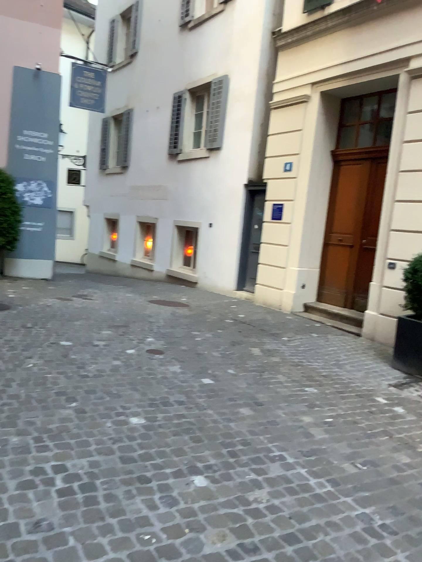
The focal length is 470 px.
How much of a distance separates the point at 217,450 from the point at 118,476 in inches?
27.0

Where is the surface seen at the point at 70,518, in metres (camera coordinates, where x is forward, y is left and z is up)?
(1.97, 0.59, -1.03)

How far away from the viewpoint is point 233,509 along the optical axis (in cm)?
223

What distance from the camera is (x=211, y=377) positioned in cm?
413

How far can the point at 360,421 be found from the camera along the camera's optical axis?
11.9 ft

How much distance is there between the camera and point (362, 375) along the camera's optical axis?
15.6 feet

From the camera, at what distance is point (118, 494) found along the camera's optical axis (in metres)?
2.19

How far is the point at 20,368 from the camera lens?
11.5 feet

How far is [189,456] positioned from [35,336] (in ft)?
7.85

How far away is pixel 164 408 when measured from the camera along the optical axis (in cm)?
326

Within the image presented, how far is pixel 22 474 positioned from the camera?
222 cm

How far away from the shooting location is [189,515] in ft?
6.97

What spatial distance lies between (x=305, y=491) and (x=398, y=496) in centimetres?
54

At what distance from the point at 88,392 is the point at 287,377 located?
1.95 meters

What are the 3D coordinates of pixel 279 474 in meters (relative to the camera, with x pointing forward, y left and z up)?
(2.63, -0.39, -1.12)

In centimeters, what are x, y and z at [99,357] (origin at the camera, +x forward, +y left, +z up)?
(414, 99, -74)
